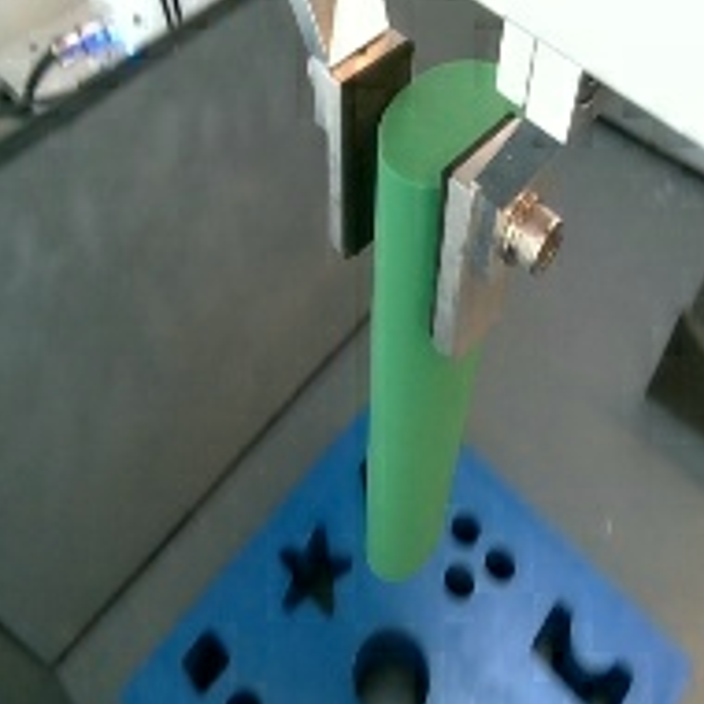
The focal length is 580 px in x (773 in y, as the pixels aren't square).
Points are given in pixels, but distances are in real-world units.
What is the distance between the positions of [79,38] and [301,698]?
595mm

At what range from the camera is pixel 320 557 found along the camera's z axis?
0.37 m

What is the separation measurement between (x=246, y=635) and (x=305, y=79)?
12.76 inches

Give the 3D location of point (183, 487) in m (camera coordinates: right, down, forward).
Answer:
(-0.122, 0.074, 0.422)

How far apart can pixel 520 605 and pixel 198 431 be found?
9.53 inches

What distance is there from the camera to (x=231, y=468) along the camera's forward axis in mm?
444

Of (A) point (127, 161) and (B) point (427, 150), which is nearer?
(B) point (427, 150)

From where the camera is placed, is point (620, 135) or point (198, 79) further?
point (620, 135)

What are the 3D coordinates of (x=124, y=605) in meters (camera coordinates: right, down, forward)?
(-0.156, 0.131, 0.396)

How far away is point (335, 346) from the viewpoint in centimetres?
49.0

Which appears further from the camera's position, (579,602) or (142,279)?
(142,279)

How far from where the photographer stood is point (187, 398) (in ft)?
1.39

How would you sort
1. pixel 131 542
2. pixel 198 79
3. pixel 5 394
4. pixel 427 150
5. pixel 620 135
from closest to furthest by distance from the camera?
pixel 427 150
pixel 5 394
pixel 131 542
pixel 198 79
pixel 620 135

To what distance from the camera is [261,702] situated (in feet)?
1.05

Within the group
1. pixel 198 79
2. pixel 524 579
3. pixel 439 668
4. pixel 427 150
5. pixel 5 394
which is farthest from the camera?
pixel 198 79

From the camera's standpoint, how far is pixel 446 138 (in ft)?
0.44

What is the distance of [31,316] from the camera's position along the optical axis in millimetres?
373

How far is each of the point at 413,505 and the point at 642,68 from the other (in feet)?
0.50

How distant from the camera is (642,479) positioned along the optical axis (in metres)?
0.42

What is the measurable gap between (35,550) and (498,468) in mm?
320

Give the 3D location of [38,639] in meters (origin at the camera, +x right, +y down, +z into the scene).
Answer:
(-0.201, 0.138, 0.370)

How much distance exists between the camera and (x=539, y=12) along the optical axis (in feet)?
0.25

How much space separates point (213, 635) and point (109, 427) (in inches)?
5.24
